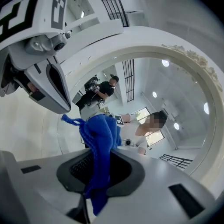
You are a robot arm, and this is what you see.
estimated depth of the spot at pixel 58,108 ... 8.6 centimeters
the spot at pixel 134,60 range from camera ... 360.3 centimeters
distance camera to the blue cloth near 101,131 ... 8.6 centimeters
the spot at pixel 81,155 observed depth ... 6.9 centimeters
